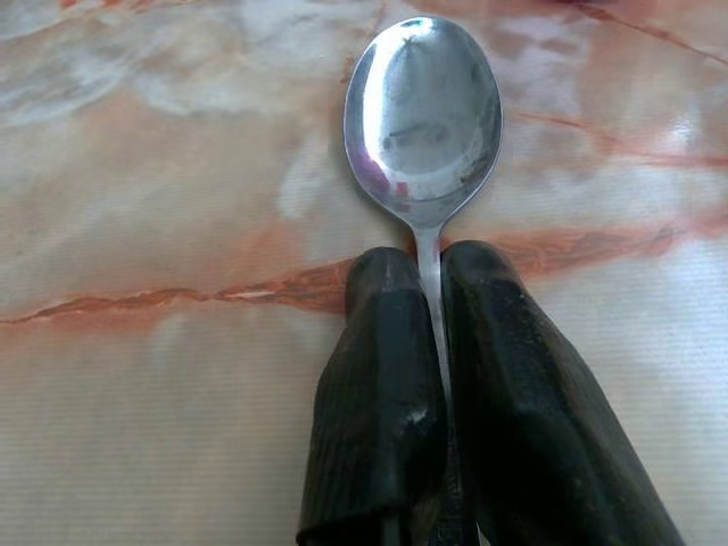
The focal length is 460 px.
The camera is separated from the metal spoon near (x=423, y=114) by 12 cm.
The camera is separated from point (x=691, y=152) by 11 cm.
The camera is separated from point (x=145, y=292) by 11 cm.
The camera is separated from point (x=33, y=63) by 17 cm.
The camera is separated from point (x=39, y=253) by 12 cm.
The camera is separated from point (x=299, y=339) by 10 cm.
